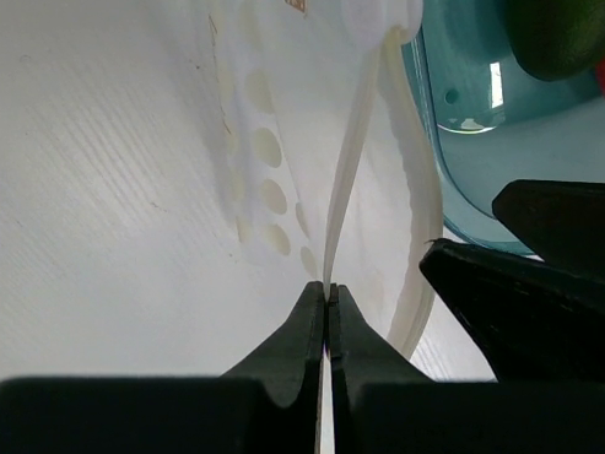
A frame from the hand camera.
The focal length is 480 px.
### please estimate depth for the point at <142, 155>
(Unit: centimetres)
About 25.5 cm from the camera.

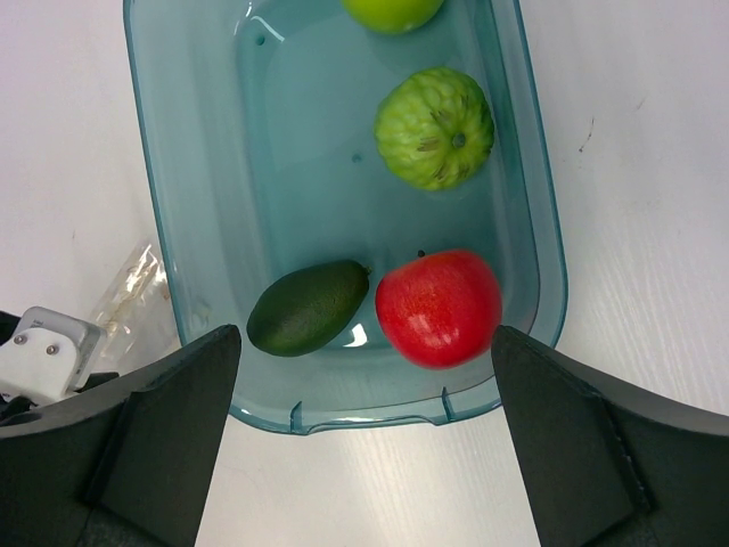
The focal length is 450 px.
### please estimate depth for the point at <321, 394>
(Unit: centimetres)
About 30.1 cm from the camera.

